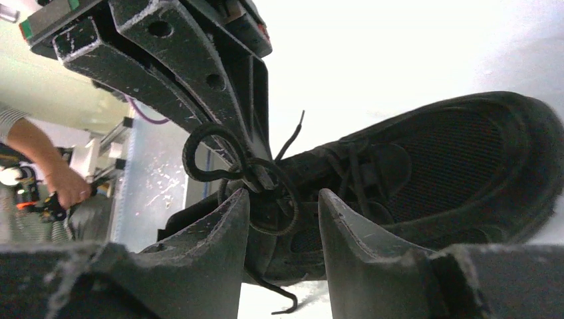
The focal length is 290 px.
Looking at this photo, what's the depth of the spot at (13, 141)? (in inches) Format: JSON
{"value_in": 28.4}
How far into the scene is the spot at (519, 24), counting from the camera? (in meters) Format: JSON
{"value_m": 0.184}
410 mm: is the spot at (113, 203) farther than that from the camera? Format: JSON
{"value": true}
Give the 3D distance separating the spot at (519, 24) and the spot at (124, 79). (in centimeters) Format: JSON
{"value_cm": 23.5}
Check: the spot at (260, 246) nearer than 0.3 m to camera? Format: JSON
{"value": true}
